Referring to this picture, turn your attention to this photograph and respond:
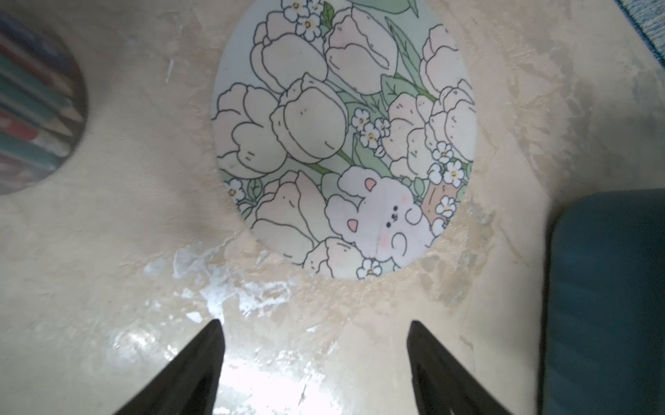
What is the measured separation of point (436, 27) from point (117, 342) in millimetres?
250

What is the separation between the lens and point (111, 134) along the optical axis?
110mm

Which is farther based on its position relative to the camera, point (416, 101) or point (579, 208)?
point (579, 208)

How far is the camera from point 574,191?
0.197 metres

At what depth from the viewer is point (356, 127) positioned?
5.56 inches

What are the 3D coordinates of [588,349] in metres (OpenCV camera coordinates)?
(0.185, 0.096, 0.161)

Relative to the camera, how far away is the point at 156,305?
0.118m

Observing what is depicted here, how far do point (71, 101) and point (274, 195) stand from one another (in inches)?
3.87

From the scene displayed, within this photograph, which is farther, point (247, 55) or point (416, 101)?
point (416, 101)

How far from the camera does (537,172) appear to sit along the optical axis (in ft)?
0.606

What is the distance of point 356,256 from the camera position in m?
0.145

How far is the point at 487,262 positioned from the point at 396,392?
0.110 meters

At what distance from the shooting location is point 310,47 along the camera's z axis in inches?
5.19

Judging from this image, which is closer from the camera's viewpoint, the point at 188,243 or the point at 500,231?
the point at 188,243

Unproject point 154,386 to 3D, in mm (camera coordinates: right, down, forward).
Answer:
(-46, 47, 63)

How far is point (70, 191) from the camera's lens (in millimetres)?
107

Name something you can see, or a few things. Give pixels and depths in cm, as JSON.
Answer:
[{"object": "bunny", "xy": [381, 216], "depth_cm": 14.8}]

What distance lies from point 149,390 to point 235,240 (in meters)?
0.070
